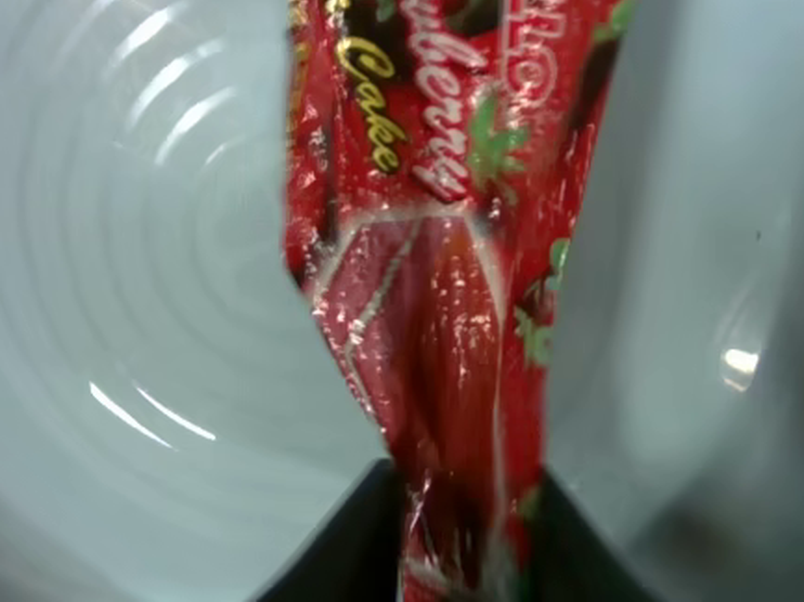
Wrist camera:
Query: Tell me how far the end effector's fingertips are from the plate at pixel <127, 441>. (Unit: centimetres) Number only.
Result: 5.9
